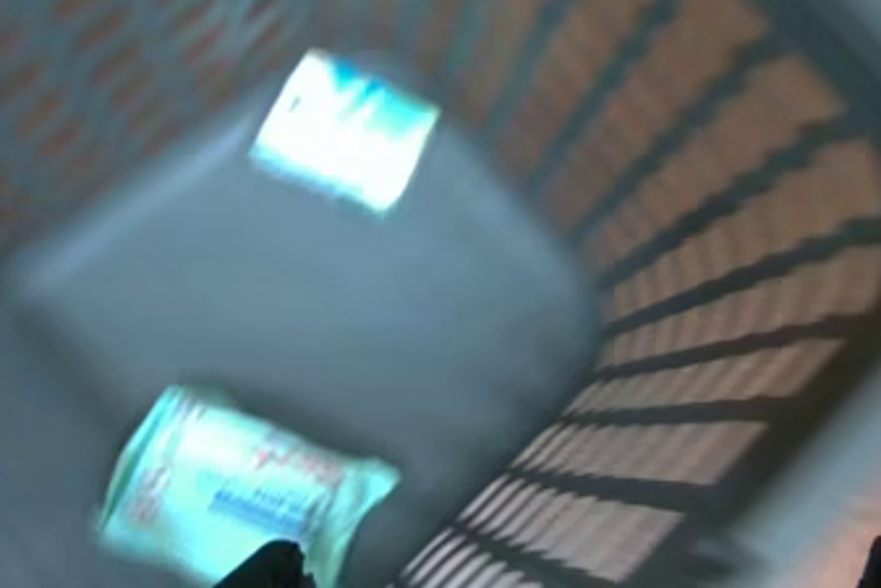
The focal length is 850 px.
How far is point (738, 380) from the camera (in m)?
0.286
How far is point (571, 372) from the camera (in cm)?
44.7
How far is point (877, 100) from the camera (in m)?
0.251
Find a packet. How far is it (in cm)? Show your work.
Pixel: (226, 487)
Edges: (120, 455), (349, 542)
Apparent size = √((349 - 120)² + (542 - 455)²) = 245 px
Actual size ≈ 11.1 cm
Depth = focal length × actual size / apparent size = 850 × 11.1 / 245 = 38.5 cm
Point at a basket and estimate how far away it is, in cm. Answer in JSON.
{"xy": [667, 301], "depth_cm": 39.4}
